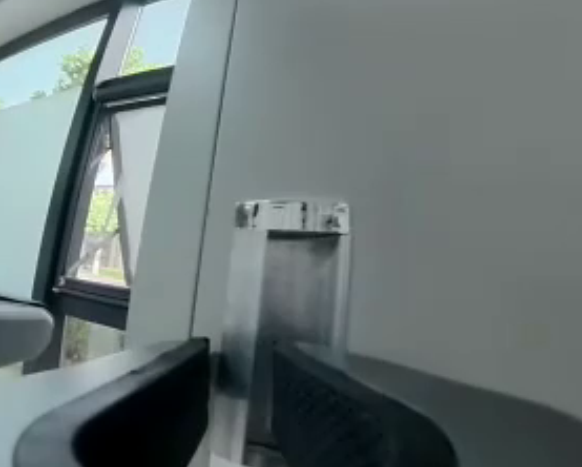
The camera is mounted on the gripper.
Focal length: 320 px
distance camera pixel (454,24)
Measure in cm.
Around 11.4 cm

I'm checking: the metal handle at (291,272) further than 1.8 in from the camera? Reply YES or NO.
YES

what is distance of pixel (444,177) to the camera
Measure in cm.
Around 12.0 cm

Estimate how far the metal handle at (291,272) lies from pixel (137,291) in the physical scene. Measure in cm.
Around 6.4 cm

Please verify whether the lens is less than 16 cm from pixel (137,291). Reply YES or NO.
YES

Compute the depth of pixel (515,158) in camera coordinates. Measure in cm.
Around 10.3 cm

